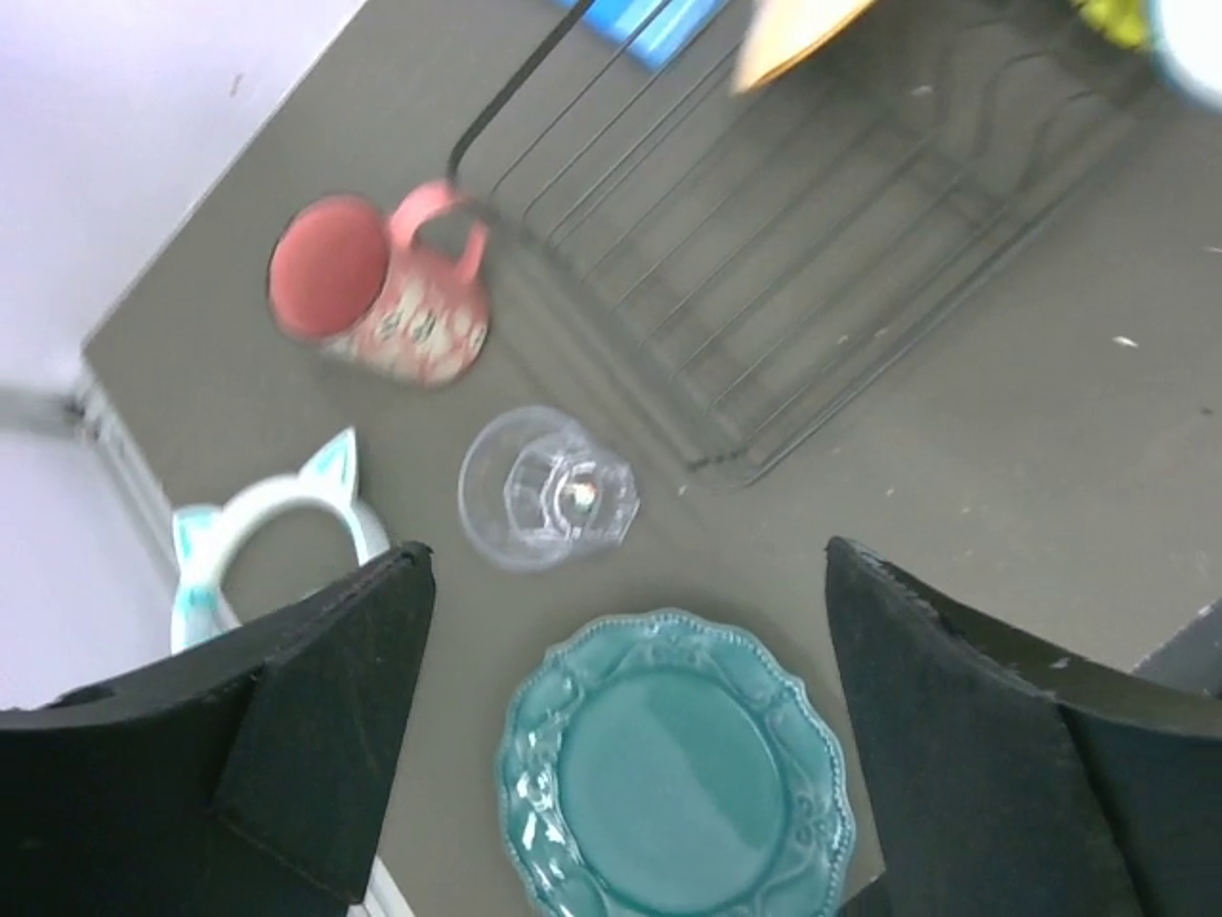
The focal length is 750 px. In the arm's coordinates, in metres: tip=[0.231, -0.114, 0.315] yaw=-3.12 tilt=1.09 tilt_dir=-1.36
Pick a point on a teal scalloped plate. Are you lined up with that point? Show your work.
Teal scalloped plate: at (673, 774)
Where the gripper would land if it went straight down: (808, 585)
Error right in the picture ≈ -0.079 m
Error up in the picture ≈ -0.107 m
Picture right, in the arm's axes = (cos(yaw), sin(yaw)) = (cos(-3.12), sin(-3.12)) = (-1.000, -0.022)
Picture up, in the arm's axes = (-sin(yaw), cos(yaw)) = (0.022, -1.000)
Move = error right × picture right + error up × picture up = -0.079 × (-1.000, -0.022) + (-0.107) × (0.022, -1.000) = (0.077, 0.109) m
Goal = tip + move = (0.231, -0.114) + (0.077, 0.109) = (0.308, -0.005) m
Distance to move = √(0.077² + 0.109²) = 0.133 m
Lined up (within 0.02 m)? 0.133 ≥ 0.02, so no
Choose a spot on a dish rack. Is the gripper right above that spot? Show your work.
Dish rack: at (802, 287)
Where the gripper would land if it went straight down: (808, 585)
Error right in the picture ≈ 0.007 m
Error up in the picture ≈ 0.176 m
Picture right, in the arm's axes = (cos(yaw), sin(yaw)) = (cos(-3.12), sin(-3.12)) = (-1.000, -0.022)
Picture up, in the arm's axes = (-sin(yaw), cos(yaw)) = (0.022, -1.000)
Move = error right × picture right + error up × picture up = 0.007 × (-1.000, -0.022) + 0.176 × (0.022, -1.000) = (-0.003, -0.176) m
Goal = tip + move = (0.231, -0.114) + (-0.003, -0.176) = (0.228, -0.290) m
Distance to move = √((-0.003)² + (-0.176)²) = 0.176 m
Lined up (within 0.02 m)? 0.176 ≥ 0.02, so no
